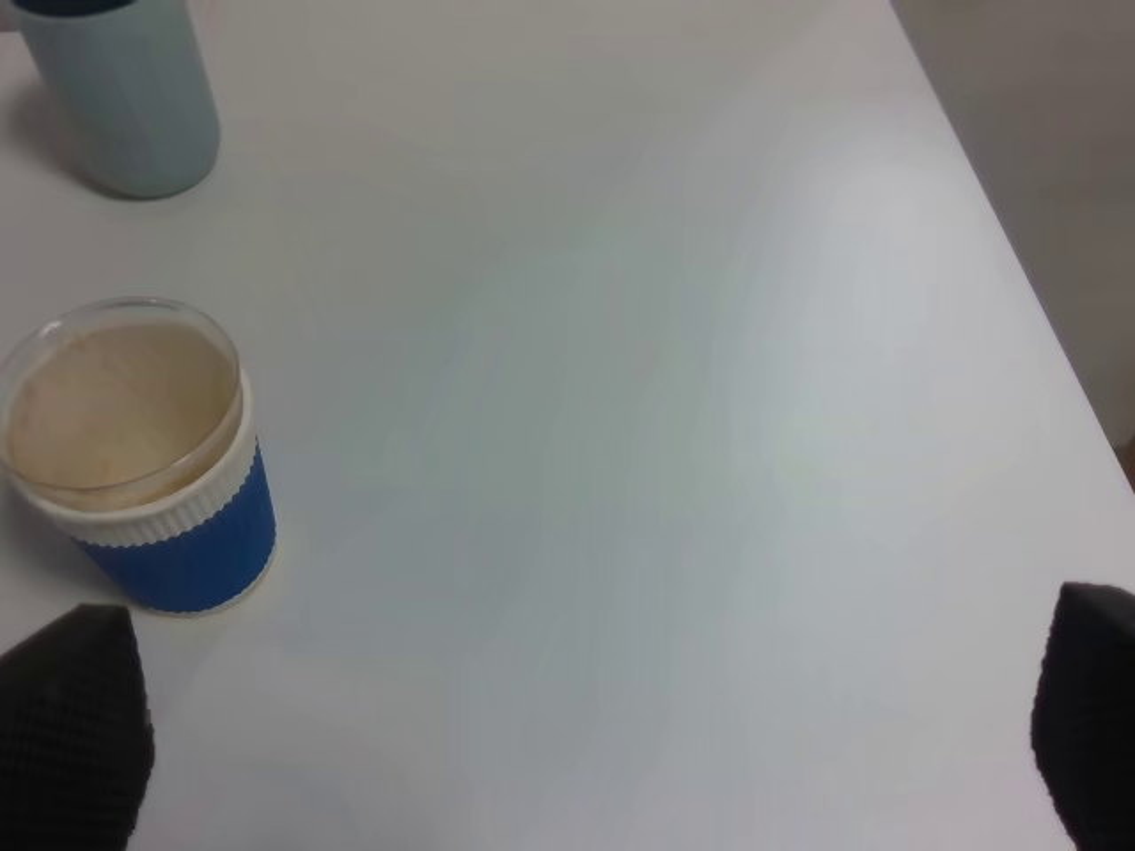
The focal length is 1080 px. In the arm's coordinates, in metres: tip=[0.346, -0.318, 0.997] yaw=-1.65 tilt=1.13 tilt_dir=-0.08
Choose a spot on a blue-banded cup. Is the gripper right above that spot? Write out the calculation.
Blue-banded cup: at (146, 465)
Spot straight below the gripper: below the image
Gap right in the image ~ -0.119 m
Gap up in the image ~ 0.146 m
Image right, in the arm's axes = (cos(yaw), sin(yaw)) = (cos(-1.65), sin(-1.65)) = (-0.079, -0.997)
Image up, in the arm's axes = (-sin(yaw), cos(yaw)) = (0.997, -0.079)
Move = gap right * image right + gap up * image up = -0.119 * (-0.079, -0.997) + 0.146 * (0.997, -0.079) = (0.155, 0.107) m
Target = tip + move = (0.346, -0.318) + (0.155, 0.107) = (0.501, -0.211) m
Distance to move = sqrt(0.155**2 + 0.107**2) = 0.188 m
Lined up (within 0.02 m)? 0.188 >= 0.02, so no
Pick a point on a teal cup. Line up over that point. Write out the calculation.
Teal cup: at (119, 89)
Spot straight below the gripper: below the image
Gap right in the image ~ -0.178 m
Gap up in the image ~ 0.350 m
Image right, in the arm's axes = (cos(yaw), sin(yaw)) = (cos(-1.65), sin(-1.65)) = (-0.079, -0.997)
Image up, in the arm's axes = (-sin(yaw), cos(yaw)) = (0.997, -0.079)
Move = gap right * image right + gap up * image up = -0.178 * (-0.079, -0.997) + 0.350 * (0.997, -0.079) = (0.363, 0.150) m
Target = tip + move = (0.346, -0.318) + (0.363, 0.150) = (0.709, -0.168) m
Distance to move = sqrt(0.363**2 + 0.150**2) = 0.393 m
Already lined up (within 0.02 m)? 0.393 >= 0.02, so no
